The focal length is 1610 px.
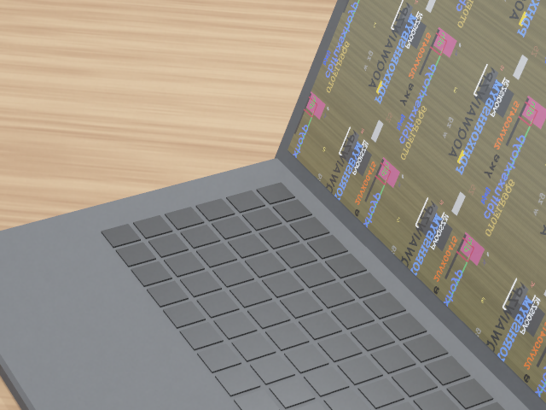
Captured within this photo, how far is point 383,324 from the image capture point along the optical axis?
31.81 inches

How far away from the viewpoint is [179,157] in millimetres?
951

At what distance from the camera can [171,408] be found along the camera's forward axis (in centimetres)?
74.8

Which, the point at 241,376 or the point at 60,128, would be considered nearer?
the point at 241,376

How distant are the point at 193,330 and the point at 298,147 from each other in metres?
0.163

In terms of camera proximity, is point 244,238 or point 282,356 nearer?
point 282,356

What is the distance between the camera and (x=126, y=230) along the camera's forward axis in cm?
86.4

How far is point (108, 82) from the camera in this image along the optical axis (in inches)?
40.17

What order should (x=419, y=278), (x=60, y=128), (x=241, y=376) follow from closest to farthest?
1. (x=241, y=376)
2. (x=419, y=278)
3. (x=60, y=128)

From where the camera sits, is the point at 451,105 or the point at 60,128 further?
the point at 60,128

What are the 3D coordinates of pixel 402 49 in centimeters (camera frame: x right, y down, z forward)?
(6.8, -8.2, 84.8)

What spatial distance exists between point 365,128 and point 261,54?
208 mm

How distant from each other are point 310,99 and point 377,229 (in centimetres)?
9.7

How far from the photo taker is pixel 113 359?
2.547 feet

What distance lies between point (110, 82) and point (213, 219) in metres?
0.182

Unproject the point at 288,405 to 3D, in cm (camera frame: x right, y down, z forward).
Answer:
(0.7, 9.4, 75.2)

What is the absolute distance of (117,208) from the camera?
0.882 metres

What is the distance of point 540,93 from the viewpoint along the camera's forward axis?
0.765 m

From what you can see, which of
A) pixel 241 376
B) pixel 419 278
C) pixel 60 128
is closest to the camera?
pixel 241 376

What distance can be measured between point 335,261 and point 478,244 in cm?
8.9

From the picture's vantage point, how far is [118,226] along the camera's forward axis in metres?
0.867

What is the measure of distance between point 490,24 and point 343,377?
189 mm

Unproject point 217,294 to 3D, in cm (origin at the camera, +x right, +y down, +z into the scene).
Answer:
(-2.8, 4.6, 82.1)
